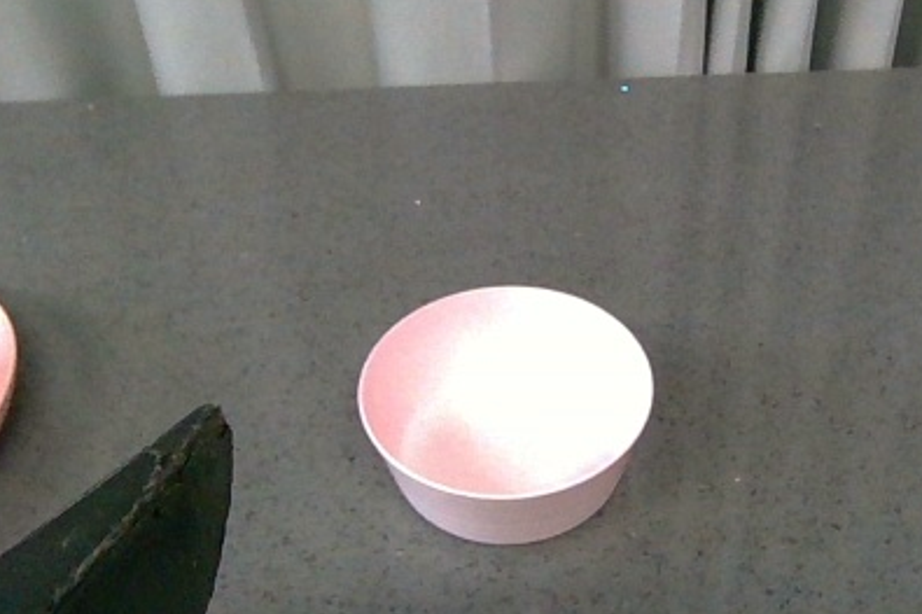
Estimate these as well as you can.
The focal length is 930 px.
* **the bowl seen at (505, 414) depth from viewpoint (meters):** 0.43
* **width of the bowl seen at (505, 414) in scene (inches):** 5
